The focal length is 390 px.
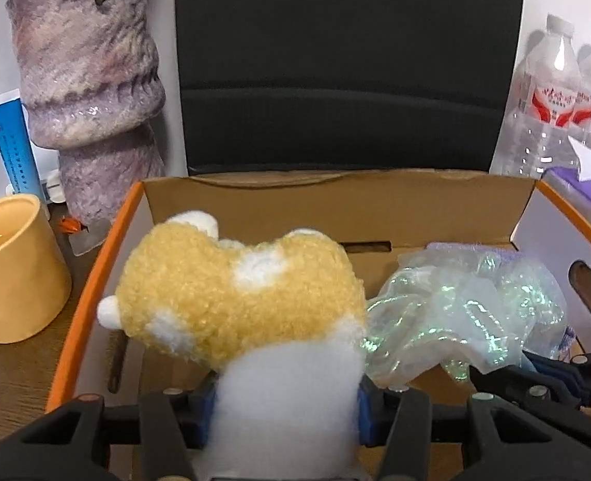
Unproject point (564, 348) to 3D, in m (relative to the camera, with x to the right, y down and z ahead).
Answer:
(0.159, 0.059, 0.181)

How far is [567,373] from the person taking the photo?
0.386 ft

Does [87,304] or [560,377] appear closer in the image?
[560,377]

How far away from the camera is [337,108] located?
272 mm

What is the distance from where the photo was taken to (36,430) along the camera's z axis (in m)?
0.07

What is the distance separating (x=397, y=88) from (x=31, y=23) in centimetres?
28.4

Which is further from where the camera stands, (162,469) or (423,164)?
(423,164)

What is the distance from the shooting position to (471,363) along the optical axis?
0.457 feet

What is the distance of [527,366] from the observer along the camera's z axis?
134 mm

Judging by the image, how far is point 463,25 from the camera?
0.757 feet

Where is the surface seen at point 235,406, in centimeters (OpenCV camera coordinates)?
(-1.8, 4.8, 10.5)

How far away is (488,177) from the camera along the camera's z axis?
28.2 cm

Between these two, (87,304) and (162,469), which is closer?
(162,469)

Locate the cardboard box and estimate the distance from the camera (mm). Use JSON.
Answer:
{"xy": [342, 194], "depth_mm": 281}

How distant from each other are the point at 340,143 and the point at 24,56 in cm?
26.8

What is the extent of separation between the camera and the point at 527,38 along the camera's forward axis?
332 mm

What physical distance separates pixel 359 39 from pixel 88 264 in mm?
278

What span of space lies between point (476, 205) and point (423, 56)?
12.9cm
